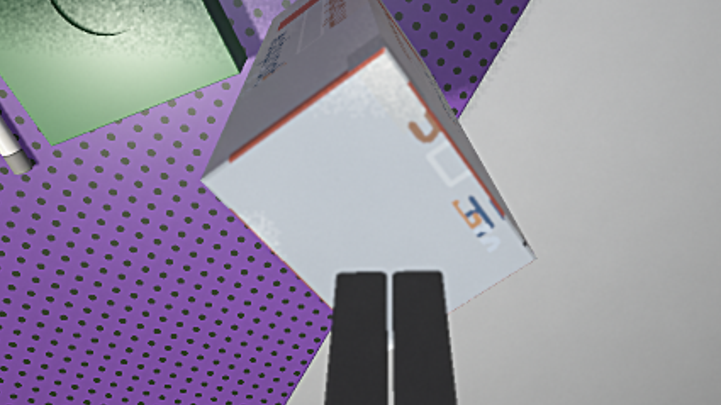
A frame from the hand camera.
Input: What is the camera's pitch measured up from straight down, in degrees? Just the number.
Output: 29
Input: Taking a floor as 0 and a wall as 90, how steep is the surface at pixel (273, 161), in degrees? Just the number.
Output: 0
